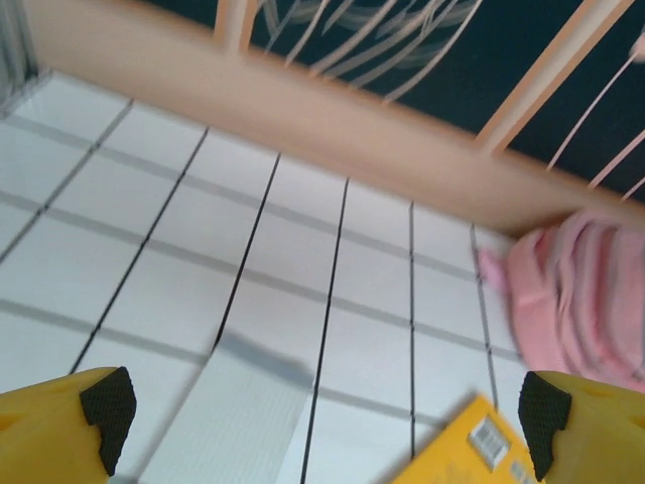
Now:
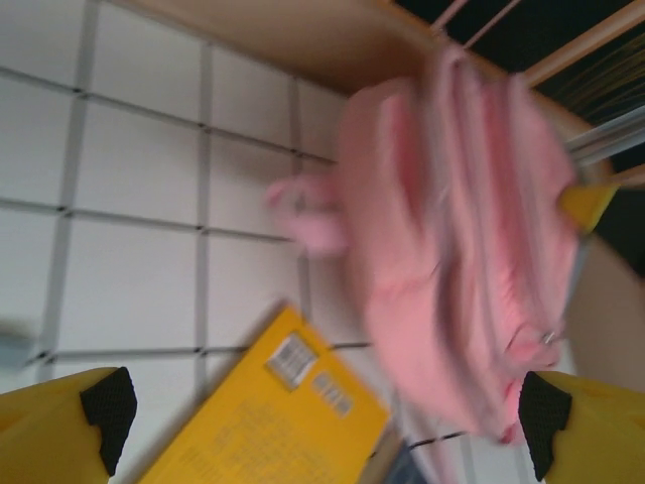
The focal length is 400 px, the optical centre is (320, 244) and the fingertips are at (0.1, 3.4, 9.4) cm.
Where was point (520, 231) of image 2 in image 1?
out of view
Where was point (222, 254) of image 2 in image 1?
[425, 345]
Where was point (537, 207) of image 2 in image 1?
out of view
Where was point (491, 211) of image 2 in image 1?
out of view
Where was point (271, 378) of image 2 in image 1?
[472, 452]
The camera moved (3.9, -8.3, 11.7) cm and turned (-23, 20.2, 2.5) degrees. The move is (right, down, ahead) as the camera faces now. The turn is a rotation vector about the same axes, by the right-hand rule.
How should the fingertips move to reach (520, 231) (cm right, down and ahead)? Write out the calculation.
Same point in image 1: out of view, so can't triangulate
Estimated depth ≈ 28.2 cm
Right of the camera = (x - centre x) × depth / focal length = (520 - 320) × 28.2 / 400 = 14.1 cm
Down from the camera = (y - centre y) × depth / focal length = (231 - 244) × 28.2 / 400 = -0.9 cm
From the fingertips = (right, down, depth) - fingertips = (14.1, -0.9, 28.2) - (0.1, 3.4, 9.4) = (14.0, -4.3, 18.8) cm
Would the fingertips close on that exact spot? no
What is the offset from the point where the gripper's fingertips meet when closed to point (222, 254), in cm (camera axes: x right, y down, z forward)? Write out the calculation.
Same point in image 1: (425, 345)
Lens distortion: small
Without the rotation = (425, 345) rotated by (23, -20.2, -2.5) degrees = (280, 178)
Shift in y = 178 - 254 = -76 px
Pixels from centre = 178 - 244 = -66 px
Depth = (focal length × move down - pixels from centre × move ahead) / shift = (400 × (-8.3) - (-66) × 11.7) / (-76) = (-3320 - (-772.2)) / (-76) = -2547.8 / (-76) = 33.5 cm
Right of the camera = (x - centre x) × depth / focal length = (222 - 320) × 33.5 / 400 = -8.2 cm
Down from the camera = (y - centre y) × depth / focal length = (254 - 244) × 33.5 / 400 = 0.8 cm
From the fingertips = (right, down, depth) - fingertips = (-8.2, 0.8, 33.5) - (0.1, 3.4, 9.4) = (-8.3, -2.6, 24.1) cm
Would the fingertips close on that exact spot? no
